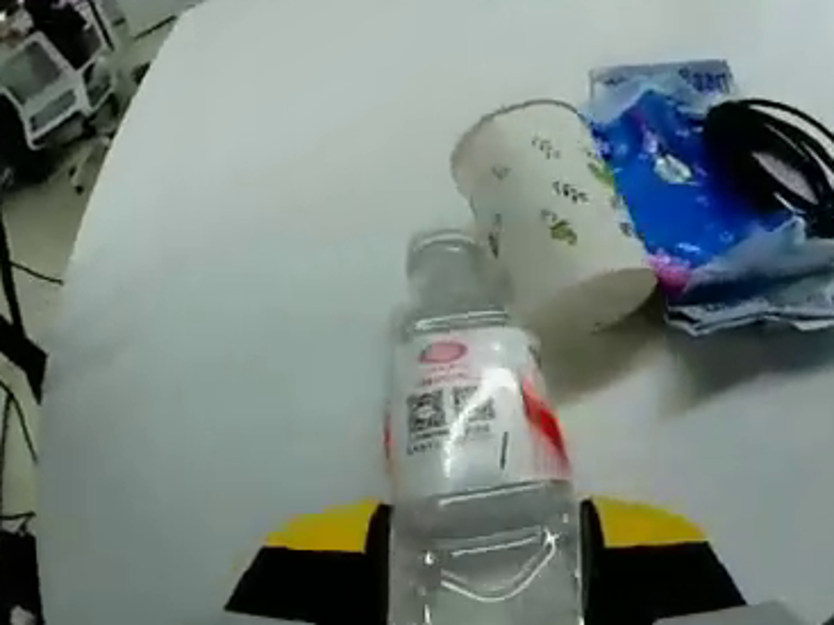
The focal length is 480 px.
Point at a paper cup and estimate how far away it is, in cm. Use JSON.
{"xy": [537, 182], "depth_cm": 17.5}
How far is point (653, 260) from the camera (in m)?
0.197
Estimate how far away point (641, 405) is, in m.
0.182
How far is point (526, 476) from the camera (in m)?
0.120
